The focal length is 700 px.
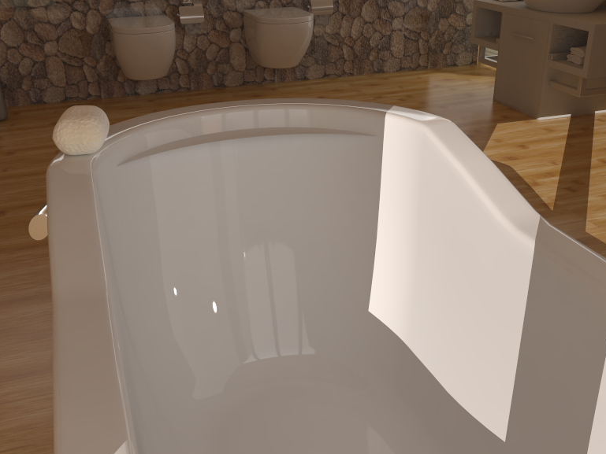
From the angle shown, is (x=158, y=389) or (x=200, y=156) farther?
(x=200, y=156)

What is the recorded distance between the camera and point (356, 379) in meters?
1.72

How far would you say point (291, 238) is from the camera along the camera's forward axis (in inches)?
70.3

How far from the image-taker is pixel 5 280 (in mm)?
2347

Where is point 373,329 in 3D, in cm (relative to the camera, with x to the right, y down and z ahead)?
(17, 25, 173)

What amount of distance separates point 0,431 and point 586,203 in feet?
7.67

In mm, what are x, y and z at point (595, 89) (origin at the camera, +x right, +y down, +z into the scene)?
(1542, -727, 3731)

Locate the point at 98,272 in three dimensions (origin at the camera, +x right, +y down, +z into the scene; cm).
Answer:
(-33, 7, 111)

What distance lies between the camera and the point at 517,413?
1274 mm

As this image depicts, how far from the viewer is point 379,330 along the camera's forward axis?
5.64 ft

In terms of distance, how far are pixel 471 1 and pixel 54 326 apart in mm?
4822

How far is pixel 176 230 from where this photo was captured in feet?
5.46

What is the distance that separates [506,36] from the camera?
4201mm

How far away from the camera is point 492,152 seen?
3507 mm

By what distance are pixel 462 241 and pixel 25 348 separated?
50.6 inches

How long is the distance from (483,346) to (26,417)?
1113 millimetres

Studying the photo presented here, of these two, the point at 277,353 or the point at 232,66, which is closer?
the point at 277,353

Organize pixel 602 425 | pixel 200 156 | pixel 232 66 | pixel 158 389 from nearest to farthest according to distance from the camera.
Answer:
pixel 602 425 → pixel 158 389 → pixel 200 156 → pixel 232 66

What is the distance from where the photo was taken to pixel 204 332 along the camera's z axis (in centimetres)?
171

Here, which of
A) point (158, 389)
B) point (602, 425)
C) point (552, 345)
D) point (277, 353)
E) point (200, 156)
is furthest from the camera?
point (277, 353)

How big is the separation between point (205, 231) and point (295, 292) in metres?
0.28

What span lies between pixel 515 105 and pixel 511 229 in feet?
10.3

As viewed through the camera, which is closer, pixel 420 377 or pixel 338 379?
pixel 420 377
